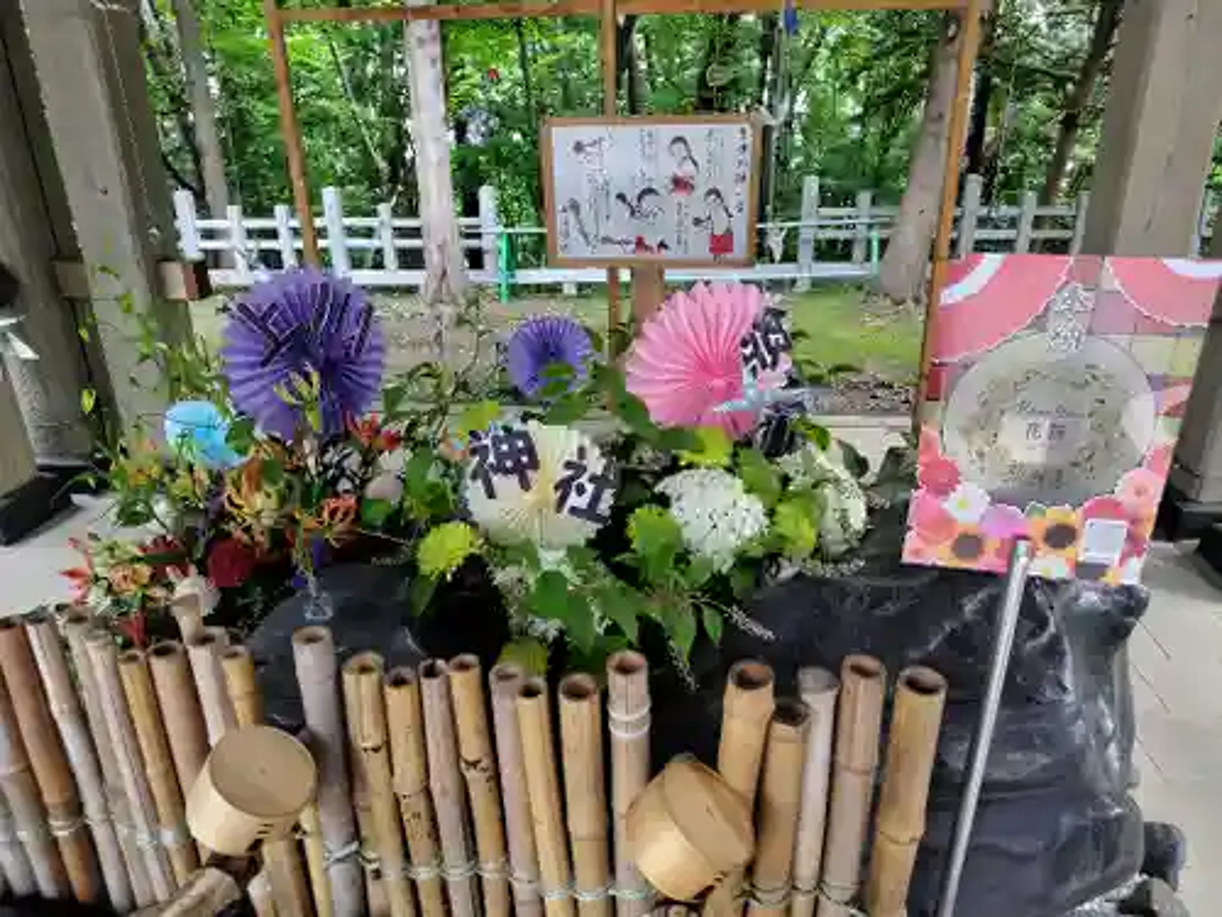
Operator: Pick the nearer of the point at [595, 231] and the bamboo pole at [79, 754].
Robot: the bamboo pole at [79, 754]
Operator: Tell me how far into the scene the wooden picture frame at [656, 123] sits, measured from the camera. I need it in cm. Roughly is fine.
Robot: approximately 273 cm
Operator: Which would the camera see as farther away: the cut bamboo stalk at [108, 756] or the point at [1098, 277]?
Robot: the cut bamboo stalk at [108, 756]
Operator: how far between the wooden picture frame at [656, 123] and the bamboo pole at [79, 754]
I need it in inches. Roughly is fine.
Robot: approximately 70 in
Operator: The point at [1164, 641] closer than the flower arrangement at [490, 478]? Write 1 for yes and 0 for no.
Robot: 0
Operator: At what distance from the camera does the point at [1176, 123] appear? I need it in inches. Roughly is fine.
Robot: approximately 110 in
